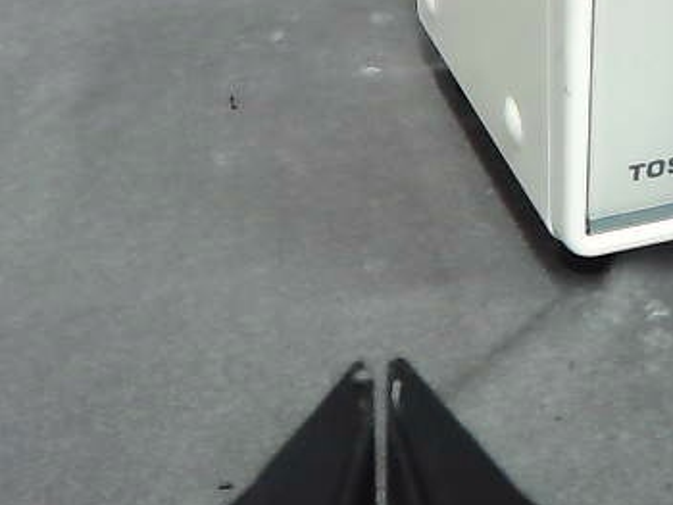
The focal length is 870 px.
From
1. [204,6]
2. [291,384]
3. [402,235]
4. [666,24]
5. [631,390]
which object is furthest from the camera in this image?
[204,6]

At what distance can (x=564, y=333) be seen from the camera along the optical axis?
291mm

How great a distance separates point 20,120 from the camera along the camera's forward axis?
1.546 feet

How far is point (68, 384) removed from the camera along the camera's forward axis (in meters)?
0.30

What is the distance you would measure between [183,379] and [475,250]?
0.12 m

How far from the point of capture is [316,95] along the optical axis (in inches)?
17.85

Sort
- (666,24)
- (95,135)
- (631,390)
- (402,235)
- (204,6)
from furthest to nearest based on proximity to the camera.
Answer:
(204,6)
(95,135)
(402,235)
(631,390)
(666,24)

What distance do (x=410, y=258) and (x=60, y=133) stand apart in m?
0.22

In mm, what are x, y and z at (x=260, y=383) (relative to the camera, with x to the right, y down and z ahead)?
(-25, 43, 293)

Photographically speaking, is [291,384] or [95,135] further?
[95,135]

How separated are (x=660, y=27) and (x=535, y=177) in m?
0.07

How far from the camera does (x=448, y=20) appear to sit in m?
0.37

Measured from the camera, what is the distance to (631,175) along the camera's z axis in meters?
0.27

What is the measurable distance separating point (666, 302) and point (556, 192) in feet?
0.20

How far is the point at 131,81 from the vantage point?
49.5cm

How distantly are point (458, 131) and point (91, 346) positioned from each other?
0.19m

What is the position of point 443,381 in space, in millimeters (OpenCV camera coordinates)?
(34, 41, 281)

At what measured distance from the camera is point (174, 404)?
0.29 metres

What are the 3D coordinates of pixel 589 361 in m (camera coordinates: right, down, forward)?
(0.081, 0.035, 0.279)

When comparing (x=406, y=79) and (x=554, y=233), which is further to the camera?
(x=406, y=79)

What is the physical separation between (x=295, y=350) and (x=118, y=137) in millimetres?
194

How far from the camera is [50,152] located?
439 millimetres
